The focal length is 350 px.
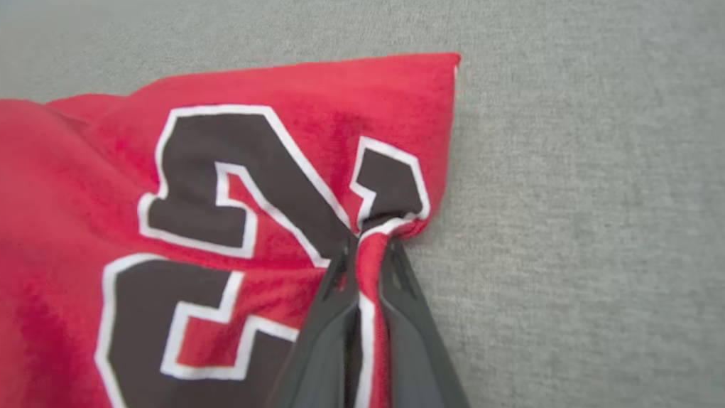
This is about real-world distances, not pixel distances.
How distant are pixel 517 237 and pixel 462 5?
0.419ft

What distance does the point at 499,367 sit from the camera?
0.272ft

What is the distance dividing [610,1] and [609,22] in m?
0.02

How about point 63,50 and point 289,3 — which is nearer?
point 289,3

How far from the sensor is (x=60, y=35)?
0.28 metres

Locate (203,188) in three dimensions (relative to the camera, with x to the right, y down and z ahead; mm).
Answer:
(-44, -4, 96)

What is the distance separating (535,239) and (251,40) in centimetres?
17.0

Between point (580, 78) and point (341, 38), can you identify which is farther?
point (341, 38)

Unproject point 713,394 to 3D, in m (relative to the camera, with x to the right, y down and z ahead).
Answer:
(0.077, 0.042, 0.071)

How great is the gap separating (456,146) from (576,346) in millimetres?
69

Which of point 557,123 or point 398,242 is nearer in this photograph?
point 398,242

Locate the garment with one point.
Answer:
(86, 215)

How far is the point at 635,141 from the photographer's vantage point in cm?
10.8

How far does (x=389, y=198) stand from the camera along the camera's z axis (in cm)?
9.3

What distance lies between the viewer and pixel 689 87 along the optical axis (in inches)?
4.56

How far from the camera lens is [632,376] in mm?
76

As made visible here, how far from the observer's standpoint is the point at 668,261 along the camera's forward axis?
0.09 m

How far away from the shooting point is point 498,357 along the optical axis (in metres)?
0.08
